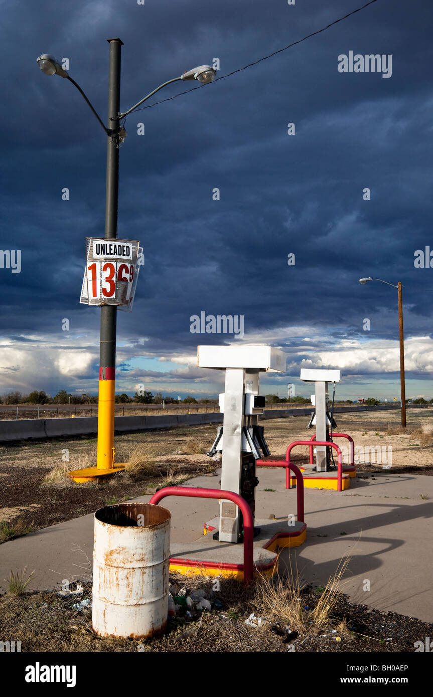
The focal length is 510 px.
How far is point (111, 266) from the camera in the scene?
11.6 m

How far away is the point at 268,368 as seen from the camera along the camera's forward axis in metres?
5.43

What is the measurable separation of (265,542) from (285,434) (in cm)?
1912

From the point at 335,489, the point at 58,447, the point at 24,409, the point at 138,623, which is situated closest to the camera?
the point at 138,623

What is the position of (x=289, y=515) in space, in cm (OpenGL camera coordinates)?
(113, -260, -795)

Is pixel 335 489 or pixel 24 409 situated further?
pixel 24 409

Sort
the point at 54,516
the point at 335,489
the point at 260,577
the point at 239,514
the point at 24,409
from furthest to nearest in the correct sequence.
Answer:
the point at 24,409, the point at 335,489, the point at 54,516, the point at 239,514, the point at 260,577

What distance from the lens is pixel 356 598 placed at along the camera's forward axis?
4684 millimetres

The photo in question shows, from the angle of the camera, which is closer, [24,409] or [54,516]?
[54,516]

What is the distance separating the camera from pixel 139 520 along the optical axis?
14.5 ft

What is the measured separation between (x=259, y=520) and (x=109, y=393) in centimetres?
563

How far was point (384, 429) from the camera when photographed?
28.2 meters

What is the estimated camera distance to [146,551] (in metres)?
3.58

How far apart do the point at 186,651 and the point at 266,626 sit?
2.17ft

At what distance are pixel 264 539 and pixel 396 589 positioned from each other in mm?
1504

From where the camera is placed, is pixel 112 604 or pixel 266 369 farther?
pixel 266 369

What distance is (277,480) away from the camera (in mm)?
11711

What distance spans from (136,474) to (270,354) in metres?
7.03

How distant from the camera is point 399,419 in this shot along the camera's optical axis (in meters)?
40.1

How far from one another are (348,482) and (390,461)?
5184 mm

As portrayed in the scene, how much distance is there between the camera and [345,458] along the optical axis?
15781 mm

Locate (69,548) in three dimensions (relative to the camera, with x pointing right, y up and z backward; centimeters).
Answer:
(-175, -238, -606)

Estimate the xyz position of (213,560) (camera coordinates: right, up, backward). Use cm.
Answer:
(-2, -209, -501)
